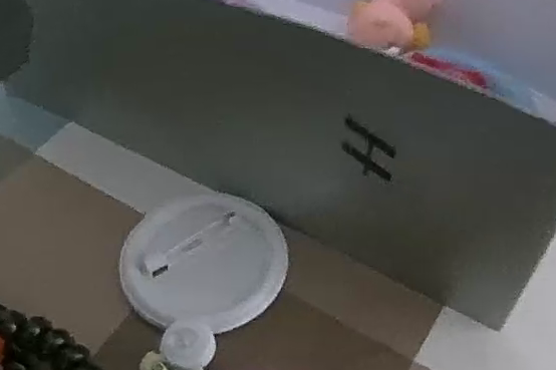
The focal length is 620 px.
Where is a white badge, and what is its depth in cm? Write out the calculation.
Location: (204, 261)
Opposite edges: (120, 253), (287, 269)
Size in pixels = √((287 - 120)² + (269 - 253)²) = 168 px
Real size ≈ 4.2 cm
Distance = focal length · real size / size in pixels = 620 · 4.2 / 168 = 15.5 cm
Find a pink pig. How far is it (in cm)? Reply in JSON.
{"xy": [394, 5], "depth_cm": 18.4}
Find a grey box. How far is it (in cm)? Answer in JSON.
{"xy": [249, 90], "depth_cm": 13.2}
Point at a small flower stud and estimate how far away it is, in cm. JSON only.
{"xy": [177, 356], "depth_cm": 13.2}
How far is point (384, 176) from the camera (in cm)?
12.8
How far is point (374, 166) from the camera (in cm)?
12.7
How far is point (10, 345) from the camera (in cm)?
13.2
